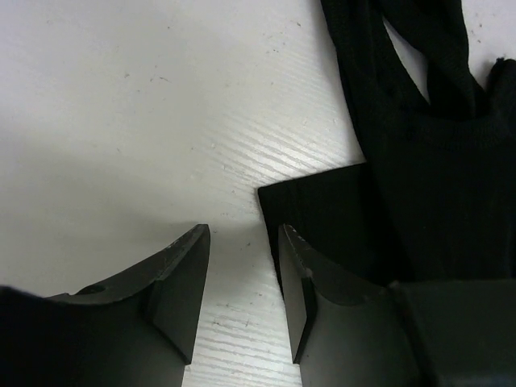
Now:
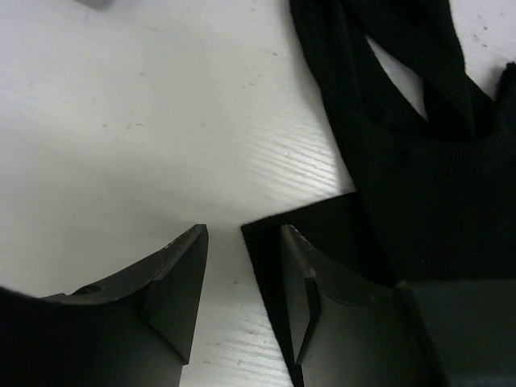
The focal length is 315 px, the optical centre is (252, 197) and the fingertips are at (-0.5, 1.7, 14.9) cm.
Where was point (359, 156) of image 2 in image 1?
[372, 128]
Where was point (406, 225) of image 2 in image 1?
[411, 195]
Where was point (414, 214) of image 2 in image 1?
[418, 185]
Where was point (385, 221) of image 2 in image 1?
[393, 191]
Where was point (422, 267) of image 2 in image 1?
[424, 235]
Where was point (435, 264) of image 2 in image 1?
[436, 233]
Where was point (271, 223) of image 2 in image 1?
[285, 187]
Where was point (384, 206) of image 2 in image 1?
[392, 177]
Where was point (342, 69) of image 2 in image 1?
[361, 45]
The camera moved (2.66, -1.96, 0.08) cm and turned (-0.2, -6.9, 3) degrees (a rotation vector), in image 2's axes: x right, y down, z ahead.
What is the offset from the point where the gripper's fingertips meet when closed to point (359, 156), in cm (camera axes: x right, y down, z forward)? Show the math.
Same point in image 1: (372, 128)
Lens distortion: small
With the camera's turn undone = (372, 128) rotated by (0.2, 6.9, -3) degrees = (414, 115)
Disparity in x = 414 - 359 = 55 px
Pixels from centre = 414 - 252 = 162 px
Depth = (focal length × move right - pixels from centre × move ahead) / disparity = (315 × 2.66 - 162 × 0.08) / 55 = (837.9 - 12.96) / 55 = 824.94 / 55 = 15.0 cm
Right of the camera = (x - centre x) × depth / focal length = (359 - 252) × 15.0 / 315 = 5.1 cm
Down from the camera = (y - centre y) × depth / focal length = (156 - 197) × 15.0 / 315 = -2.0 cm
Offset = (right, down, depth) - fingertips = (5.1, -2.0, 15.0) - (-0.5, 1.7, 14.9) = (5.6, -3.7, 0.1) cm
Is that point where the fingertips would close? no
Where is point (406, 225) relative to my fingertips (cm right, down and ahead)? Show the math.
Same point in image 1: (411, 195)
Lens distortion: small
With the camera's turn undone = (411, 195) rotated by (0.2, 6.9, -3) degrees = (462, 184)
Disparity in x = 462 - 406 = 56 px
Pixels from centre = 462 - 252 = 210 px
Depth = (focal length × move right - pixels from centre × move ahead) / disparity = (315 × 2.66 - 210 × 0.08) / 56 = (837.9 - 16.8) / 56 = 821.1 / 56 = 14.7 cm
Right of the camera = (x - centre x) × depth / focal length = (406 - 252) × 14.7 / 315 = 7.2 cm
Down from the camera = (y - centre y) × depth / focal length = (225 - 197) × 14.7 / 315 = 1.3 cm
Offset = (right, down, depth) - fingertips = (7.2, 1.3, 14.7) - (-0.5, 1.7, 14.9) = (7.7, -0.4, -0.2) cm
Is that point where the fingertips would close? no
